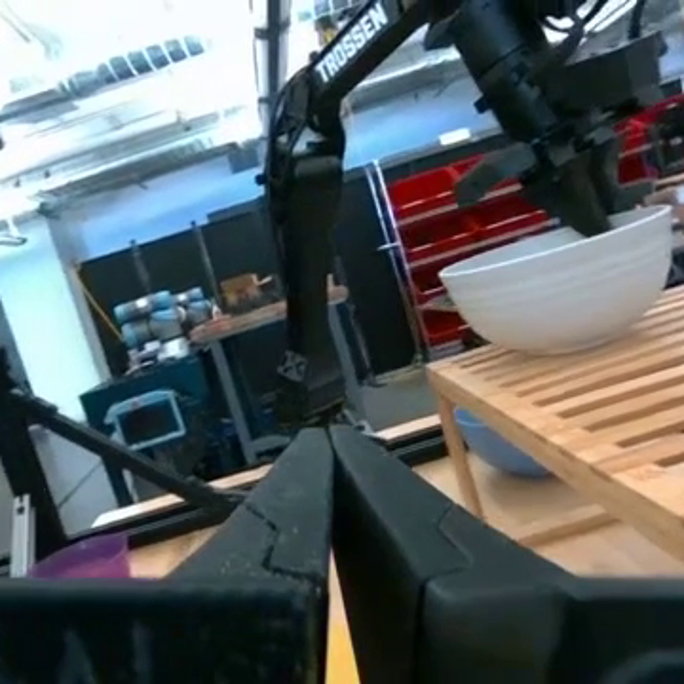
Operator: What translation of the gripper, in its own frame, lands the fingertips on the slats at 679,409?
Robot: Move the gripper 16.8cm right, 6.3cm down and 14.0cm forward.
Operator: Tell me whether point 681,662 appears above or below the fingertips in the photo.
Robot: Point 681,662 appears below the fingertips in the photo.
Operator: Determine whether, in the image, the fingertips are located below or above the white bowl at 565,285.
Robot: In the image, the fingertips are below the white bowl at 565,285.
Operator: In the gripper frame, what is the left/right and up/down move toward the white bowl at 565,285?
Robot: Move the gripper 15.2cm right and 3.1cm down.
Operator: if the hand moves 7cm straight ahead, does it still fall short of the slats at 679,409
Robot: yes
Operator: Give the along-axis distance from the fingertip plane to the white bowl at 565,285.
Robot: 22.5cm more.
